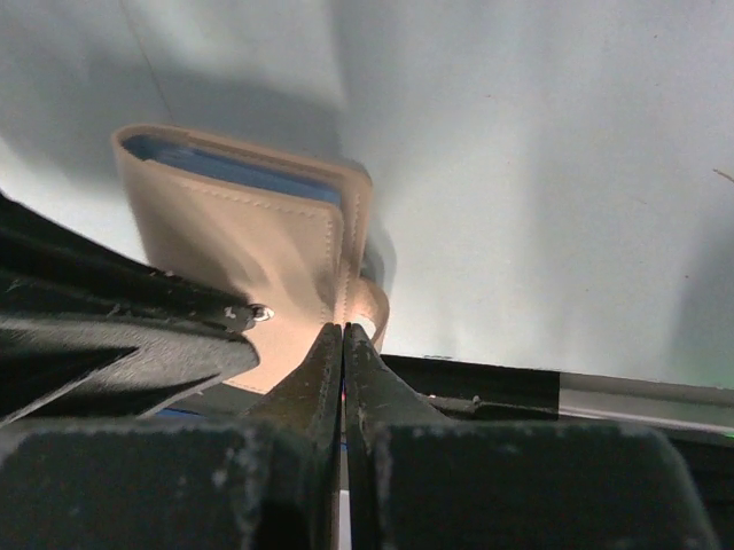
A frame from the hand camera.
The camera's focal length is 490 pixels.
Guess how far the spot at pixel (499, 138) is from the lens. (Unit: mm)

The spot at pixel (499, 138) sits about 122 mm away.

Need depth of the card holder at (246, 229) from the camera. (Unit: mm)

I'd say 142 mm.

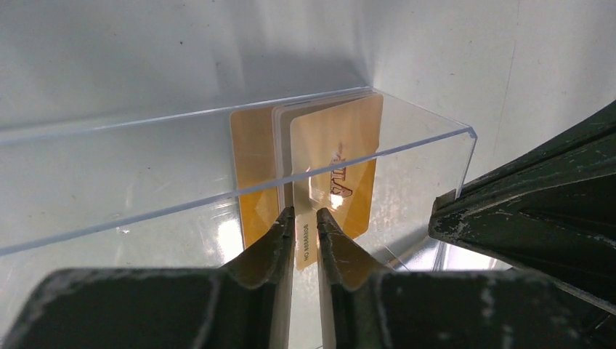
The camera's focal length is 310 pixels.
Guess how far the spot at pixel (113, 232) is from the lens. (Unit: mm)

The spot at pixel (113, 232) sits about 134 mm away.

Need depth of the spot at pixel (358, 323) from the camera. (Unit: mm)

I'd say 47 mm.

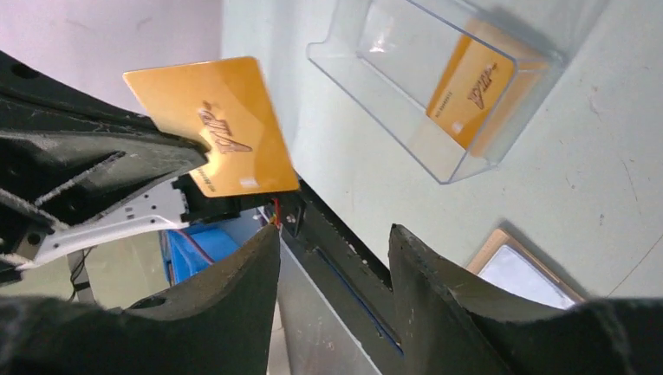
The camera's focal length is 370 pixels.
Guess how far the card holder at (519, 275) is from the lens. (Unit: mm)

The card holder at (519, 275) sits about 290 mm away.

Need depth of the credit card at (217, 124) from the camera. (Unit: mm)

I'd say 165 mm.

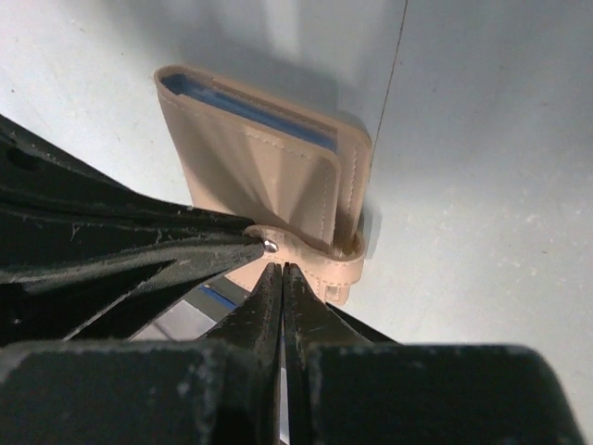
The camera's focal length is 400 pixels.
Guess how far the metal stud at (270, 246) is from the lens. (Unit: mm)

The metal stud at (270, 246) sits about 158 mm away.

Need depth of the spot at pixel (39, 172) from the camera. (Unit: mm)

I'd say 107 mm.

